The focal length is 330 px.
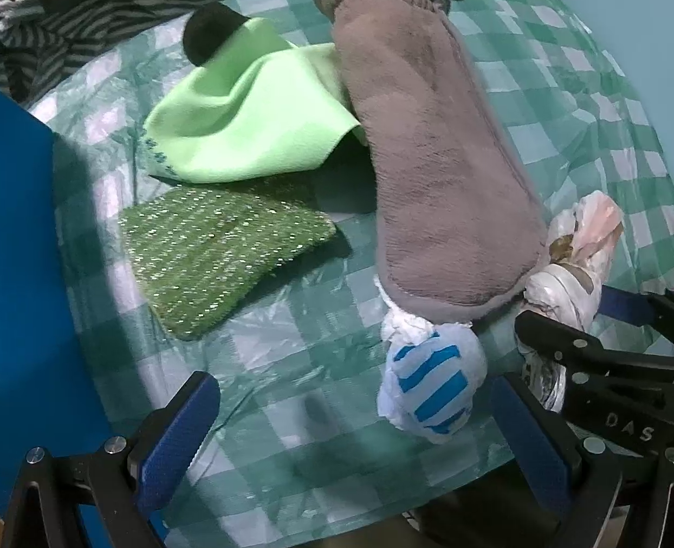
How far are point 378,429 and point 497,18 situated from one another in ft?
1.115

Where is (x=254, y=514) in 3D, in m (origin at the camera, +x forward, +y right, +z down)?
(0.161, -0.053, 0.146)

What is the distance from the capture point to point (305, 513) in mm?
163

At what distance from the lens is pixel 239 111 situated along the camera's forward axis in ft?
0.483

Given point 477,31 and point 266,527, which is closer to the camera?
point 266,527

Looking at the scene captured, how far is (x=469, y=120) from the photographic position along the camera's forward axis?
0.503ft

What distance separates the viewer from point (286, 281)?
0.576 feet

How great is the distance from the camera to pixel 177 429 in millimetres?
78

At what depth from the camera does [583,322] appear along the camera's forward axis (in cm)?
13.8

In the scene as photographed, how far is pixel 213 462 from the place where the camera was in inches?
6.41

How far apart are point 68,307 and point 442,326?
221 millimetres

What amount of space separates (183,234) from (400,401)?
0.132m

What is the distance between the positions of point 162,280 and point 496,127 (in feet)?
0.658

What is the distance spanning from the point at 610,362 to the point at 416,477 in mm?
129

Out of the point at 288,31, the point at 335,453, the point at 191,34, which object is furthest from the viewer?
the point at 288,31

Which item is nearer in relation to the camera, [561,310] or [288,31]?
[561,310]

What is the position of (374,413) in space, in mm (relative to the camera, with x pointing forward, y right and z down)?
(172, 20, 77)

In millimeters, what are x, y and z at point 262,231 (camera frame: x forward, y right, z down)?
(161, -37, -21)

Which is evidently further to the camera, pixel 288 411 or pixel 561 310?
pixel 288 411

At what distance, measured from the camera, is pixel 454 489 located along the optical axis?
16.9 cm

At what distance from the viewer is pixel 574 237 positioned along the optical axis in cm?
15.1

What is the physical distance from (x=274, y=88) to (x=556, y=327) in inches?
6.90

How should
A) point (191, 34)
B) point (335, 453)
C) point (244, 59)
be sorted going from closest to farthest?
point (191, 34) → point (244, 59) → point (335, 453)
